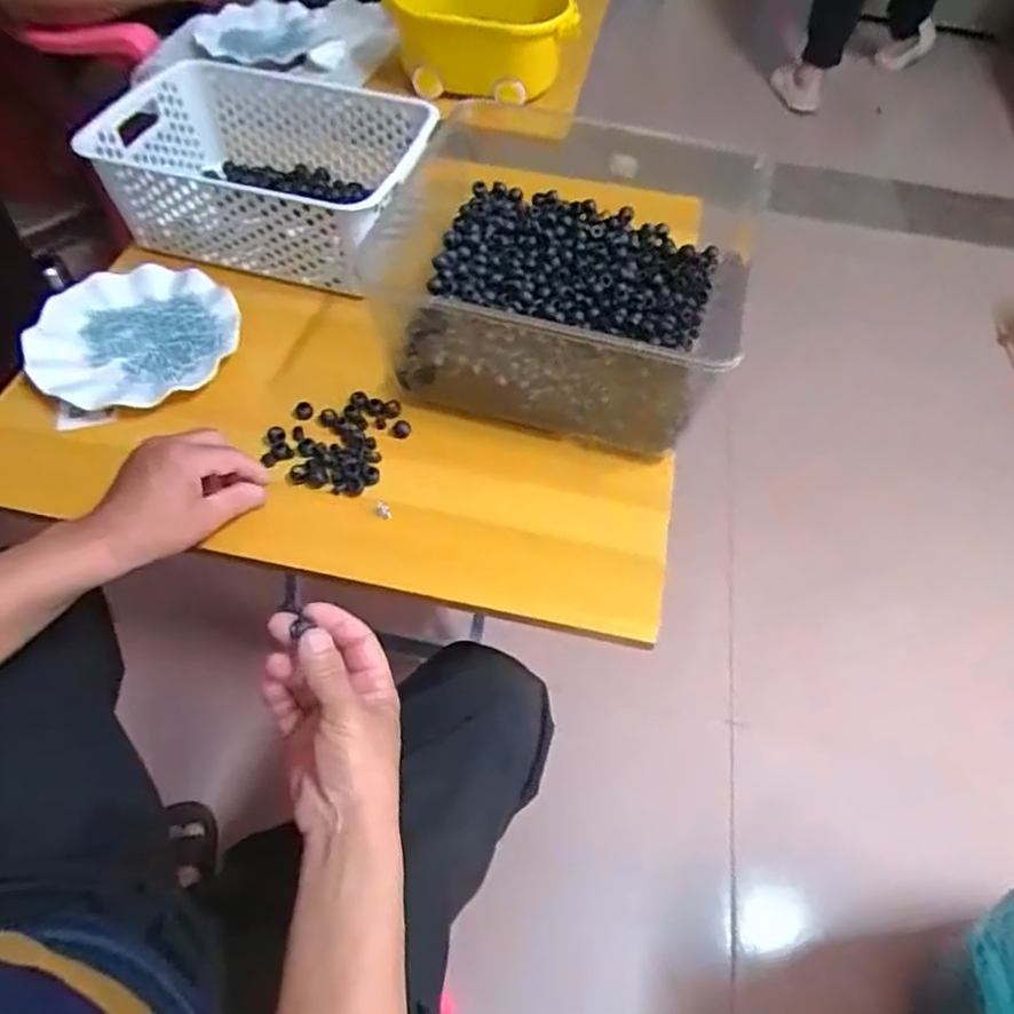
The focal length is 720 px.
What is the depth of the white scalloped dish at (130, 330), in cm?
66.7
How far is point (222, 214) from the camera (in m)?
0.686
